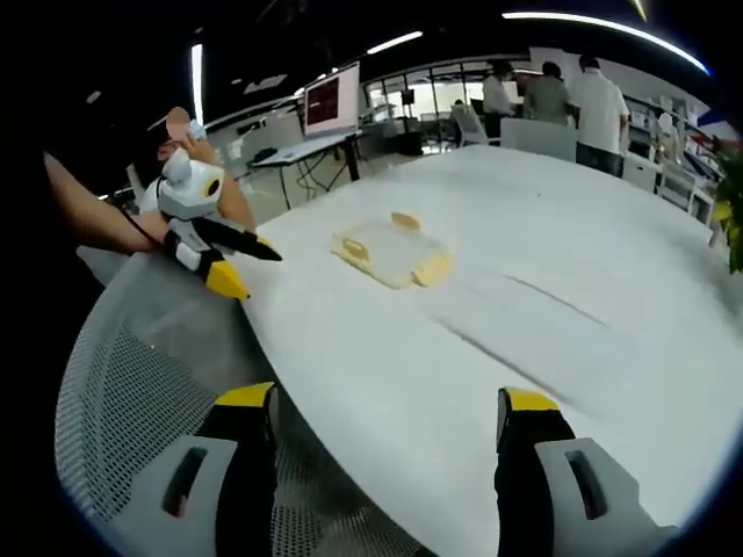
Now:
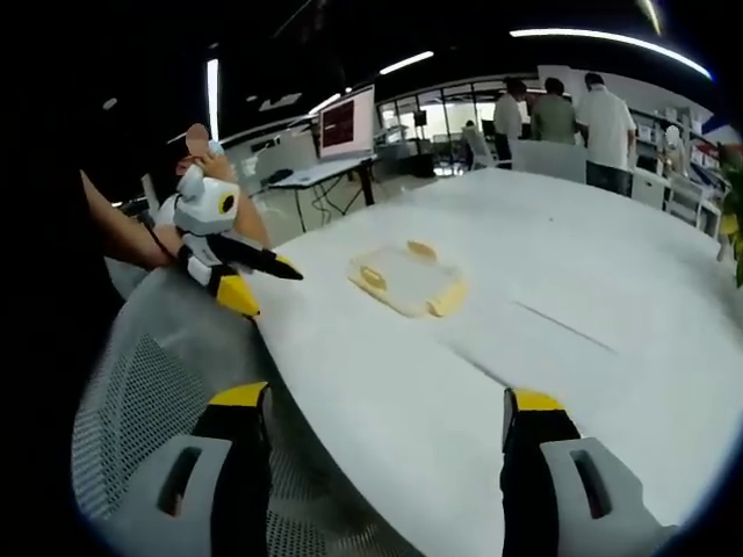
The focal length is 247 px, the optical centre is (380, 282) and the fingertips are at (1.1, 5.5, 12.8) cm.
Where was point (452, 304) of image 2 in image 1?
[436, 274]
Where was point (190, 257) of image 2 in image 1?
[179, 243]
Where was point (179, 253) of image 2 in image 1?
[165, 239]
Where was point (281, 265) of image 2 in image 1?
[262, 246]
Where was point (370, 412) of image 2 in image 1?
[356, 388]
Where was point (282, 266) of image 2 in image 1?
[263, 247]
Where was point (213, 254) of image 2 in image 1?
[200, 239]
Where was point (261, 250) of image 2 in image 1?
[243, 231]
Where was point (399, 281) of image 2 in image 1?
[383, 253]
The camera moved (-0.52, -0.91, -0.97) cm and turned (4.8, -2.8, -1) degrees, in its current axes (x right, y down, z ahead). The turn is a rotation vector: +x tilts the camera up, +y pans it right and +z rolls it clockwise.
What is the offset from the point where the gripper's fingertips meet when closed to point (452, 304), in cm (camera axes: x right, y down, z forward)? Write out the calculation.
In image 1: (436, 274)
Lens distortion: small
Without the rotation = (436, 274) rotated by (-4.8, 2.8, 1) degrees = (449, 296)
Disparity in y = 296 - 304 = -8 px, too small to triangulate
Depth: about 30.0 cm
Right of the camera: about 9.0 cm
Down from the camera: about 2.8 cm
From the fingertips = (right, down, depth) - fingertips = (9.0, 2.8, 30.0) - (1.1, 5.5, 12.8) = (7.9, -2.7, 17.2) cm
Between the fingers? no
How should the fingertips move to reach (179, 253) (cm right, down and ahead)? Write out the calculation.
In image 1: (165, 239)
Lens distortion: too large to triangulate
Depth: about 20.8 cm
Right of the camera: about -22.7 cm
Down from the camera: about -3.3 cm
From the fingertips = (right, down, depth) - fingertips = (-22.7, -3.3, 20.8) - (1.1, 5.5, 12.8) = (-23.8, -8.8, 8.0) cm
Between the fingers? no
